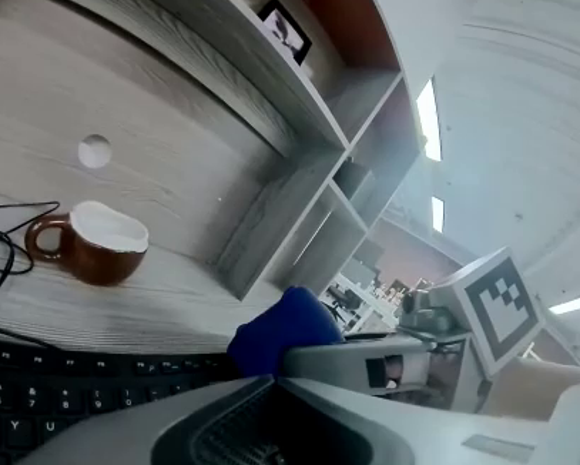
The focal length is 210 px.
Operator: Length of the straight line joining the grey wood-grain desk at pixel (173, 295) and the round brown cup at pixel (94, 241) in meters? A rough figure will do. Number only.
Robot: 0.13
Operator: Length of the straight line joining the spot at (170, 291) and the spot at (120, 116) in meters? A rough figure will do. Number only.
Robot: 0.27
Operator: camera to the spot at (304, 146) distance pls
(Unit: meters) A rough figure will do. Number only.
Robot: 0.44
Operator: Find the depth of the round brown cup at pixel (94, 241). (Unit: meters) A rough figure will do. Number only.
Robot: 0.16
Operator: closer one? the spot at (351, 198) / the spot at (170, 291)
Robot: spot at (170, 291)
